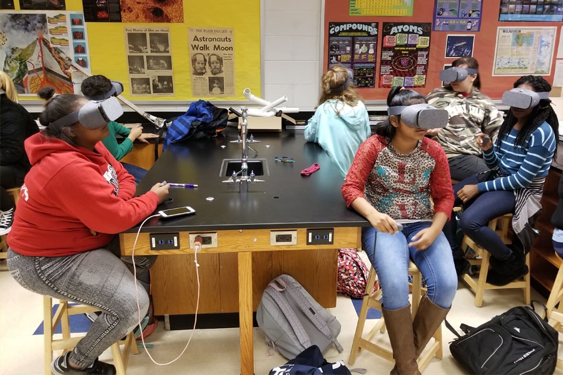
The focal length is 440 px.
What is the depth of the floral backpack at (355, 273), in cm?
259.8
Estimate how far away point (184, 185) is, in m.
2.027
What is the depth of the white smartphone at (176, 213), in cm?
170.5
